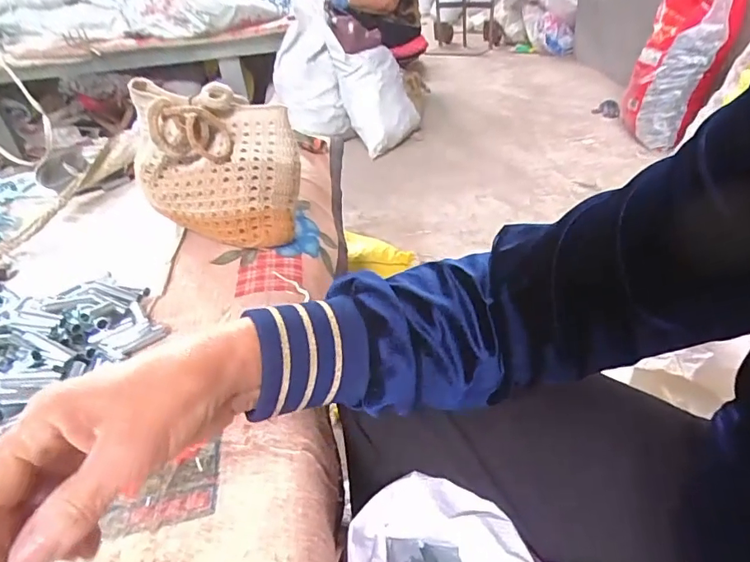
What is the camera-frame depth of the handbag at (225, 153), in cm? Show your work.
Edge pixels: (134, 163), (300, 163)
Physical span across the line of sight ~ 19.8 cm
Span in the image = 300 - 134 = 166 px
Focal length ~ 490 px
Distance from the camera = focal length * physical span / span in the image = 490 * 19.8 / 166 = 58.4 cm
